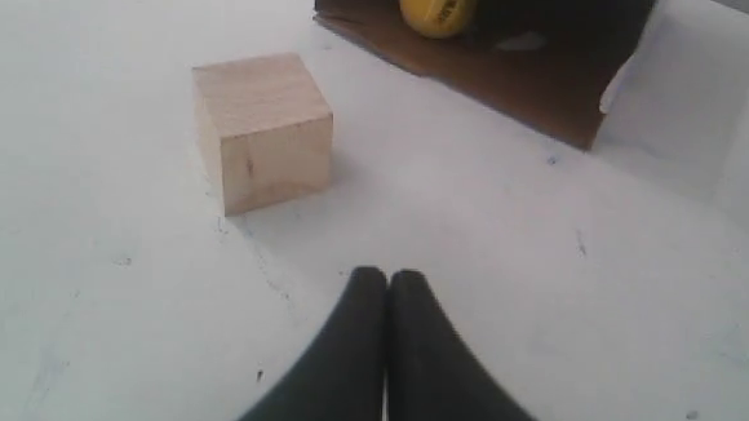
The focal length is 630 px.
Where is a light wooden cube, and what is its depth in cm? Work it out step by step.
Location: (262, 111)
Edge pixels: (253, 60), (278, 200)
Size in the image = √((278 − 253)² + (200 − 60)²) = 142 px
Real size ≈ 8.0 cm
Depth = focal length × real size ÷ size in the image = 630 × 8.0 ÷ 142 = 35.5 cm
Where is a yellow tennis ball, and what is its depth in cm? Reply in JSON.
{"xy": [437, 0], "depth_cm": 46.7}
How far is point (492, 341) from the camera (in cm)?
32.2
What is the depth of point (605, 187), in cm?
40.8
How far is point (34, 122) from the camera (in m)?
0.387
